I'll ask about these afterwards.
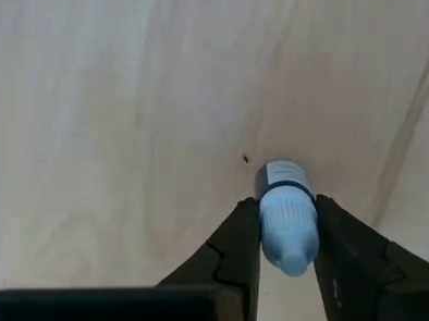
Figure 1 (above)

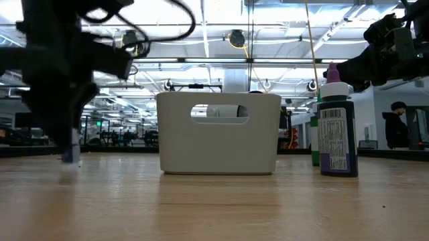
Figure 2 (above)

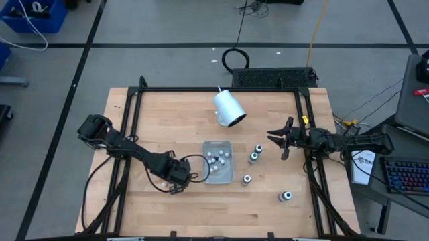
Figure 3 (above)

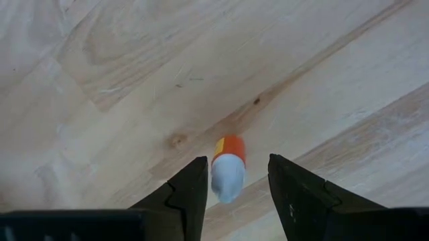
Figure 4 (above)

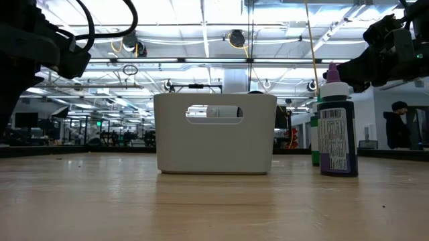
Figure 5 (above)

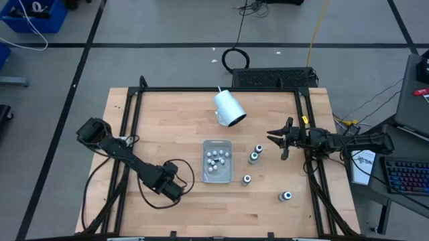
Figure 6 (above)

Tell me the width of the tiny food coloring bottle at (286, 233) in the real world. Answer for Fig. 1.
1.5 cm
